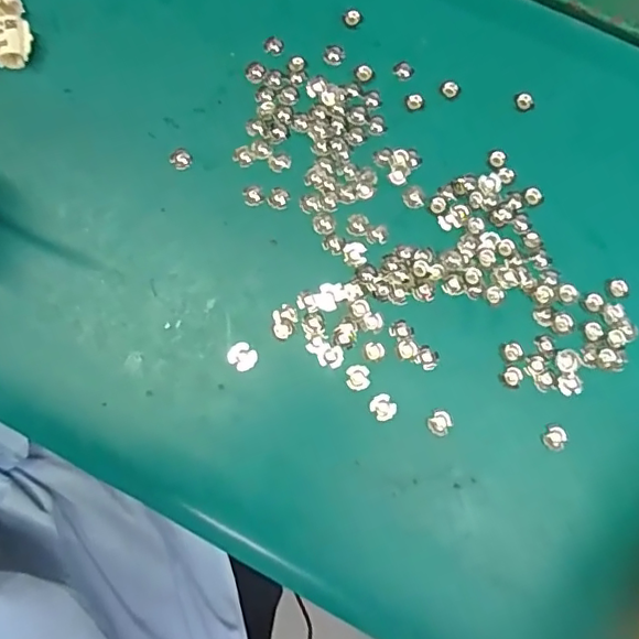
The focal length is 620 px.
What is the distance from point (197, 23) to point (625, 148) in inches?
8.63

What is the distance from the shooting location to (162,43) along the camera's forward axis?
294 millimetres

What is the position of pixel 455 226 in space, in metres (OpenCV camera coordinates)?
(0.063, -0.046, 0.288)

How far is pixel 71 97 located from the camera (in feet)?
0.96

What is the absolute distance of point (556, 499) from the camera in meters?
0.27

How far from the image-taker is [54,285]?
280 millimetres

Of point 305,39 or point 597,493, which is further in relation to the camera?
point 305,39

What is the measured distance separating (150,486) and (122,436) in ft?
0.08

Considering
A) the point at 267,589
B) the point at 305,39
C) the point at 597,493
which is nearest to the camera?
the point at 597,493

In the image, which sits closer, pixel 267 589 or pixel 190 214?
pixel 190 214

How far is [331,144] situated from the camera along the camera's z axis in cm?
29.3

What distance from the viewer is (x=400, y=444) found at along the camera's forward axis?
0.27 m

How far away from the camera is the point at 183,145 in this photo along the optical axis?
0.29m

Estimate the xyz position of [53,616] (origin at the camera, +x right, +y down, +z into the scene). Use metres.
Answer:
(-0.111, 0.121, 0.263)

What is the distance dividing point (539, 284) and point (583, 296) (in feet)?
0.07

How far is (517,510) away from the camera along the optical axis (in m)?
0.27

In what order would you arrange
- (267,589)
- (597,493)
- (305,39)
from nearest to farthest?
(597,493) < (305,39) < (267,589)

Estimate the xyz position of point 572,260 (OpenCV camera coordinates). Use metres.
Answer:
(0.117, -0.030, 0.289)

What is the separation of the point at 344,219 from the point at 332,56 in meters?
0.09

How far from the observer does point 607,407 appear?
280mm

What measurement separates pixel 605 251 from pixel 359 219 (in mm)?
115

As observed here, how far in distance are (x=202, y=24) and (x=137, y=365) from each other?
0.561ft
